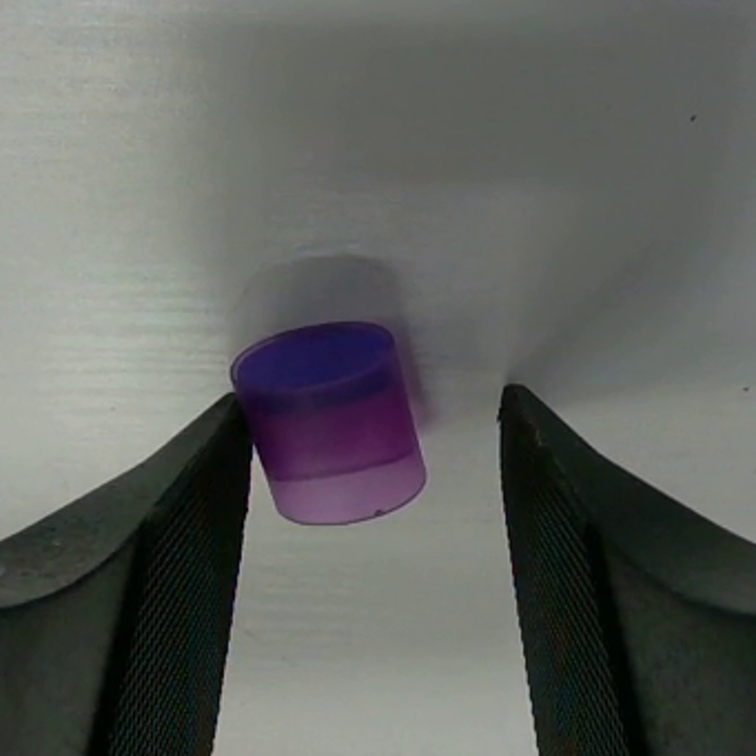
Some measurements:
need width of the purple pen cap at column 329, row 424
Around 2.6 centimetres, I'd say.

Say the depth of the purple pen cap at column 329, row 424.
It's 13.5 centimetres away.

